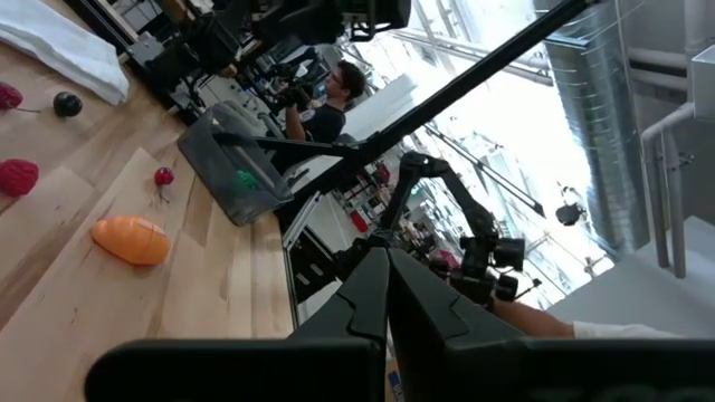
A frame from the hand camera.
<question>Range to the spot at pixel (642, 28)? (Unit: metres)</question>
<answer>Around 2.43 metres.</answer>
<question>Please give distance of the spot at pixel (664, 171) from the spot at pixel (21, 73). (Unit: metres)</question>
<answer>Roughly 3.11 metres in a straight line.</answer>
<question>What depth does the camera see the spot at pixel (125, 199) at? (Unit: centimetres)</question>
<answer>It's about 39 centimetres away.</answer>
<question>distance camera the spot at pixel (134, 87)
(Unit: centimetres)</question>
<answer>The spot at pixel (134, 87) sits about 58 centimetres away.</answer>
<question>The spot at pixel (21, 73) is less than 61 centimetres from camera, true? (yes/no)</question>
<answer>Yes</answer>
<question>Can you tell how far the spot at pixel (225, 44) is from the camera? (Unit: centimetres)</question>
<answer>About 63 centimetres from the camera.</answer>
